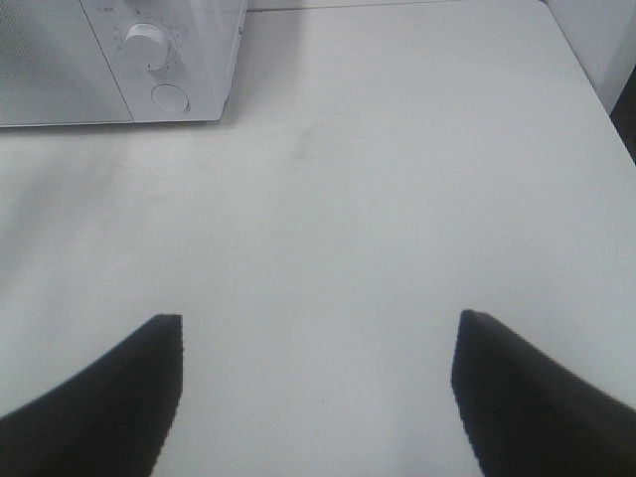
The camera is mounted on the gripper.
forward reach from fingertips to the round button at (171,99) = 40 cm
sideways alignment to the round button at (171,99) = left: 14 cm
